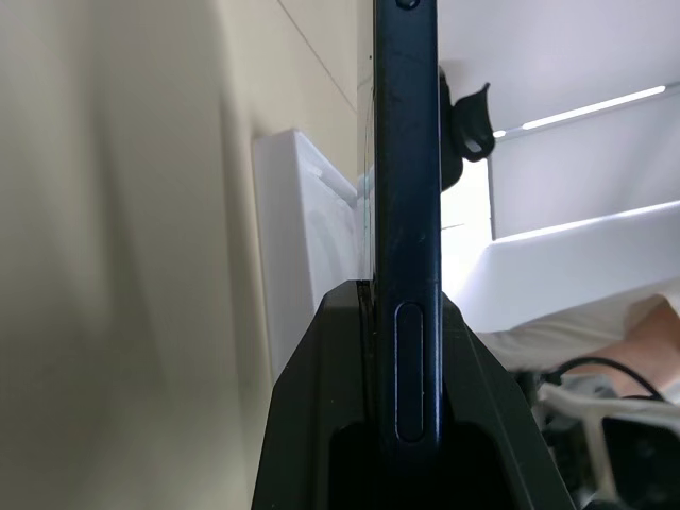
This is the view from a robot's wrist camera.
Comparing the point at [400, 337] and the point at [114, 85], the more distant object is the point at [114, 85].
Looking through the camera, the point at [257, 179] is about 22 cm away.
Of the point at [366, 400] and the point at [101, 129], the more remote from the camera is the point at [101, 129].
The range from the camera to the point at [274, 309] is 21 cm.
Between the point at [257, 179] and the point at [366, 400], the distance is 17 cm.
From where the picture was taken, the point at [298, 242] is about 21 cm away.
